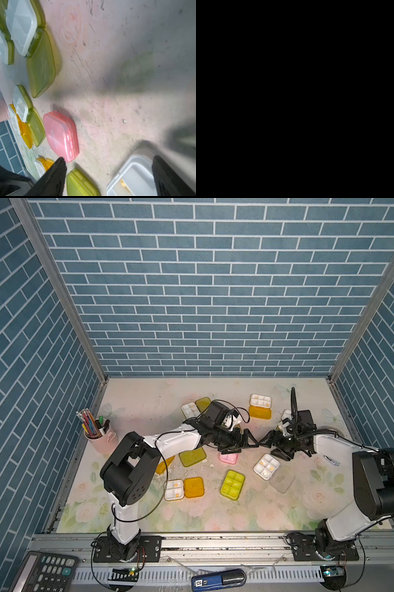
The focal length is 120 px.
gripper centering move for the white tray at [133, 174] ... 2.7 centimeters right, 3.5 centimeters down.
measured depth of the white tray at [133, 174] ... 12.0 centimeters.
